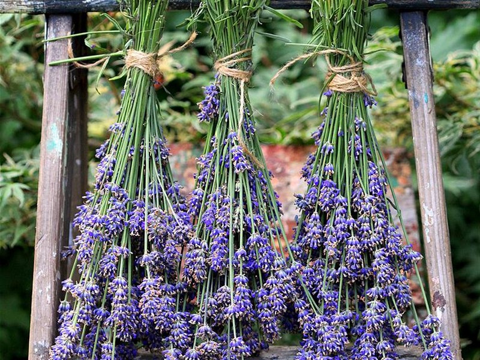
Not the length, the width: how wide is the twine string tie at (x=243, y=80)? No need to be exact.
~3 millimeters
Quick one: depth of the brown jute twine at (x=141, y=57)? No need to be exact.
~877 millimeters
